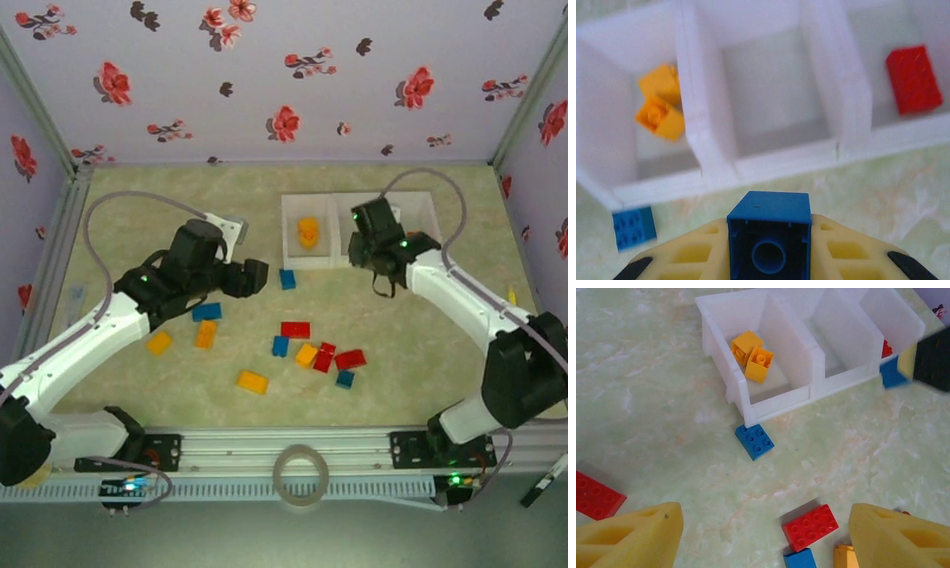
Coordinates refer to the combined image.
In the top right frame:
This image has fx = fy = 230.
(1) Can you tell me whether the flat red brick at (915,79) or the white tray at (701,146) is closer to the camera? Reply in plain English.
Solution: Depth-wise, of the flat red brick at (915,79) and the white tray at (701,146), the nearer is the white tray.
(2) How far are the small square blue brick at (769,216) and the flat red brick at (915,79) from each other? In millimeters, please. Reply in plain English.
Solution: Going straight from the small square blue brick at (769,216) to the flat red brick at (915,79) covers 212mm.
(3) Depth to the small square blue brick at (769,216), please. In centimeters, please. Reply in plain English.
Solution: In camera coordinates, the small square blue brick at (769,216) has a depth of 8.0cm.
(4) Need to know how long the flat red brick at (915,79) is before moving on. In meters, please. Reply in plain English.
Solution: The length of the flat red brick at (915,79) is about 0.067m.
